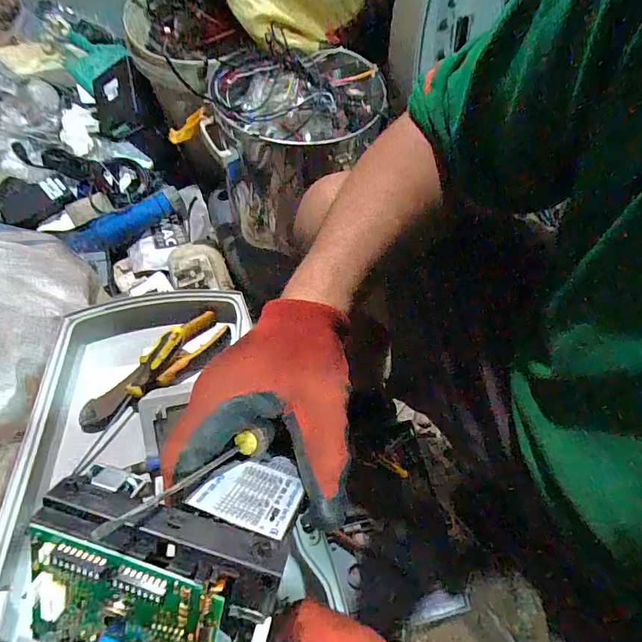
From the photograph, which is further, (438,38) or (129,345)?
(438,38)

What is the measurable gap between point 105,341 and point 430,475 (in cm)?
57.6

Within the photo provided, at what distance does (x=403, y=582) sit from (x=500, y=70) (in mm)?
720

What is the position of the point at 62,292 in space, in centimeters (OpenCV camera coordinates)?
(-38.7, -4.3, 63.3)

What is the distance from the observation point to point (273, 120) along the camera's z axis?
69.6 cm

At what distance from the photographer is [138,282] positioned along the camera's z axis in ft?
2.958

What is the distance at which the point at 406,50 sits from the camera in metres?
0.722

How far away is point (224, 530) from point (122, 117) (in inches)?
40.66

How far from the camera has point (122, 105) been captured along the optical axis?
945 millimetres

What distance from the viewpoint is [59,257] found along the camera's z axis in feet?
2.245

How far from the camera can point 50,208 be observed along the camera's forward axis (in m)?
0.903

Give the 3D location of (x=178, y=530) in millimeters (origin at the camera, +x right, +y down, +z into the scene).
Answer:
(-58, 85, 172)

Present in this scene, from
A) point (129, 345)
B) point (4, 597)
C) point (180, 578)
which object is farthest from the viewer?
point (129, 345)

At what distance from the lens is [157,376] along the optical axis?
45.2 centimetres

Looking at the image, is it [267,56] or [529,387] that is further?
[267,56]

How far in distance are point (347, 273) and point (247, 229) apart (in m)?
0.735

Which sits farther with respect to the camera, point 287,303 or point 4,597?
point 4,597

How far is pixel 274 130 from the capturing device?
28.06 inches

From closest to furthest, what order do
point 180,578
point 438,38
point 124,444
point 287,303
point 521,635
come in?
point 180,578, point 287,303, point 124,444, point 521,635, point 438,38

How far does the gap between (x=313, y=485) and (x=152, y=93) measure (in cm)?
94.8

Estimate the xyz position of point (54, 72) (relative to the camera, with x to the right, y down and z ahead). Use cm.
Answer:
(-62.3, -58.1, 99.4)

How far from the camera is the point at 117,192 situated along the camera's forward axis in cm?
94.7

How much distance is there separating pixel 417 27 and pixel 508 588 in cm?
91.4
